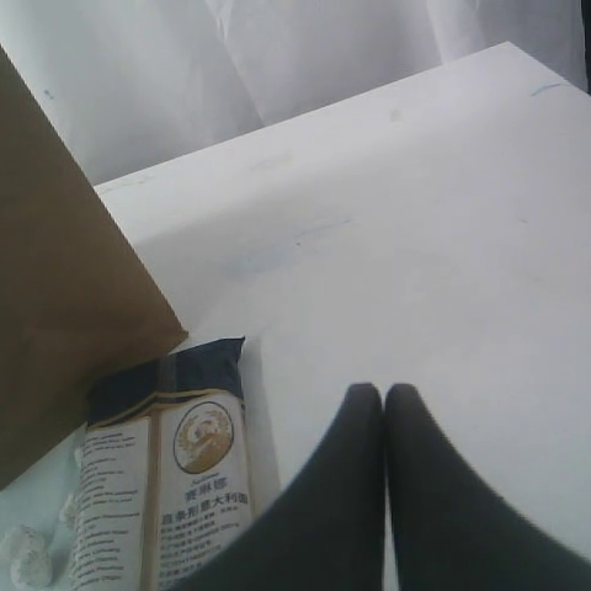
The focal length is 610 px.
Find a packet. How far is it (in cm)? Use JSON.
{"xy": [163, 499], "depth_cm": 28.3}
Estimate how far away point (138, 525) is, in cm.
27.3
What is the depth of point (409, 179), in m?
0.512
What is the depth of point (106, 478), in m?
0.295
